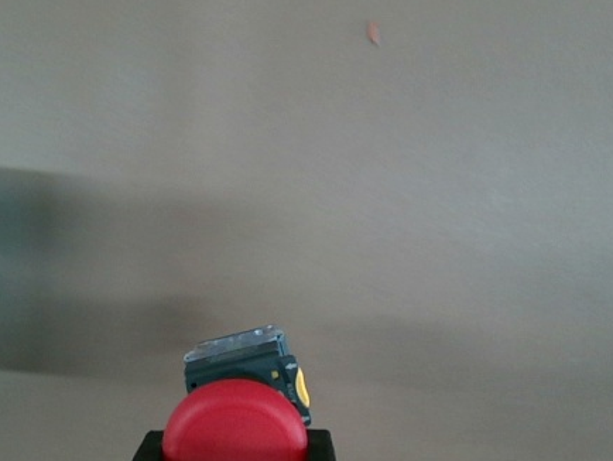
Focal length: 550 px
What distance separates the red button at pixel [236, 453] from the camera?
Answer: Its depth is about 0.14 m.
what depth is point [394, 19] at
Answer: About 0.29 m from the camera.
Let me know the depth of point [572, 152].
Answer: 0.30 m, roughly.
